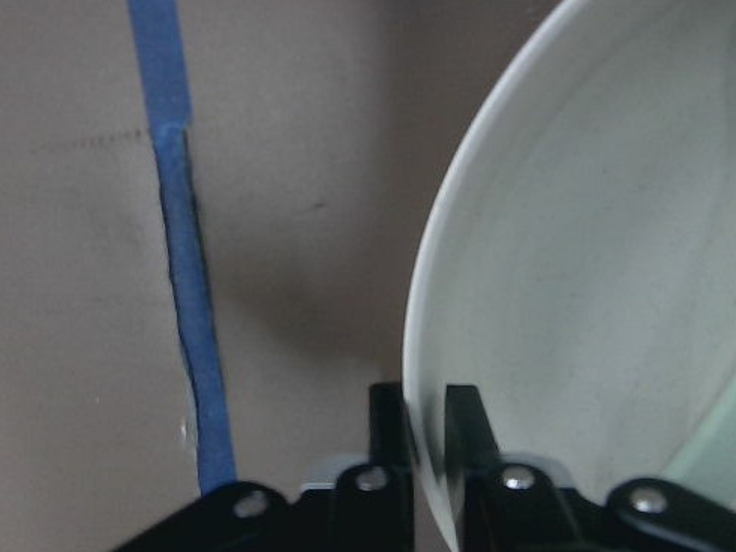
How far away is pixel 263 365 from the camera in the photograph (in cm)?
17.4

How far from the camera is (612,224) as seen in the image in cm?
15.9

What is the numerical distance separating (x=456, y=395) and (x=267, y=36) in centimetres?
8.5

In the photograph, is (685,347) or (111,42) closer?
(111,42)

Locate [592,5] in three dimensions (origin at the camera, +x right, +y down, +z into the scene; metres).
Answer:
(0.043, -0.052, 0.132)

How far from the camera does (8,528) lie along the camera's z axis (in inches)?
7.37

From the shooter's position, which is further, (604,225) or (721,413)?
(721,413)

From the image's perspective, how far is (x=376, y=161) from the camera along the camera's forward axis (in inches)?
6.22

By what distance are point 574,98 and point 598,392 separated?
73 millimetres

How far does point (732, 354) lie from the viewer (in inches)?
6.86

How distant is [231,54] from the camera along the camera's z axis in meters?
0.150

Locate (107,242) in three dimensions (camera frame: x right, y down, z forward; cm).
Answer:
(-6.0, -0.8, 16.3)

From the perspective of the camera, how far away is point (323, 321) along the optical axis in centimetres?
17.0

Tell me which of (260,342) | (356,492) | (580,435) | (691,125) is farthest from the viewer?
(260,342)

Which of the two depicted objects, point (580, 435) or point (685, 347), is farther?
point (685, 347)

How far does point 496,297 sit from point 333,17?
0.072m

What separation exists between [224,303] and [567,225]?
82 mm

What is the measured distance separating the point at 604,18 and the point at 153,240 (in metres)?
0.109

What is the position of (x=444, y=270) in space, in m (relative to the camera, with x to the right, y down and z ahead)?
(0.016, -0.001, 0.151)

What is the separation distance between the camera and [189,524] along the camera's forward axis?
10.4 cm

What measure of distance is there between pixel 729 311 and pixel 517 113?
7.6 centimetres

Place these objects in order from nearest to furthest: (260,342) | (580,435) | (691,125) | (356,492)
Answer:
(356,492)
(580,435)
(691,125)
(260,342)

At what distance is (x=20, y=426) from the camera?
17.7 centimetres
